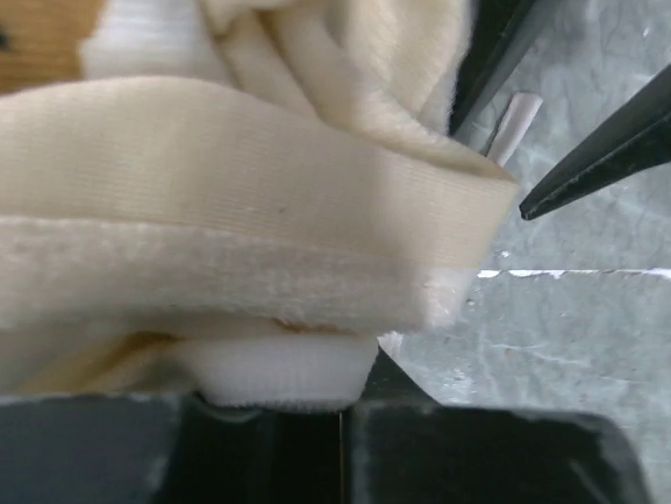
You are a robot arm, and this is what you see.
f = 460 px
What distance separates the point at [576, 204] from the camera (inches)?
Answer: 7.1
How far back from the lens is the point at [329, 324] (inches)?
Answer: 2.7
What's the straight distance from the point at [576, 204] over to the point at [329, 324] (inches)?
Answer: 6.0
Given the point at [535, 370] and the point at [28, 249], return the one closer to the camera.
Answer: point at [28, 249]
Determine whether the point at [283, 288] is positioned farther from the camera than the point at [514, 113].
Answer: no
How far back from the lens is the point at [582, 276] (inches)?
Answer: 7.4
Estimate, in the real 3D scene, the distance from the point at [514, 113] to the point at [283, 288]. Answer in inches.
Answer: 5.7
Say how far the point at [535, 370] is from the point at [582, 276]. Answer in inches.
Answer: 1.8
